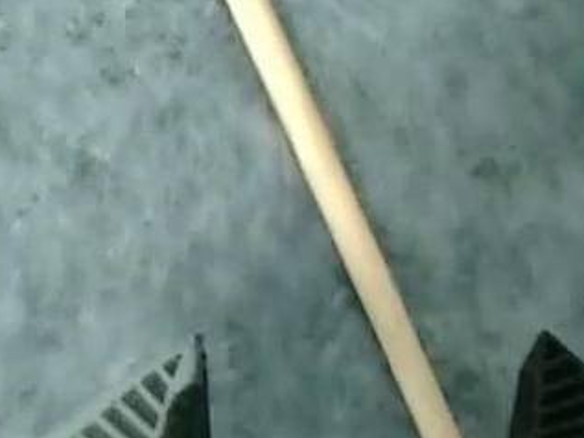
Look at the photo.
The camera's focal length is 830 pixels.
* **3D distance between the surface at [163, 19] and the surface at [328, 299]:** 0.048 m
* **depth to the surface at [151, 103]:** 0.124 m
* **Distance (the surface at [151, 103], the surface at [207, 170]):** 0.013 m
* **the surface at [328, 299] camera distance:** 0.128 m
* **the surface at [207, 170] z distance from camera:** 0.125 m
* **distance between the surface at [131, 102] and the surface at [164, 337]:** 0.036 m
* **the surface at [163, 19] range from camera:** 0.123 m
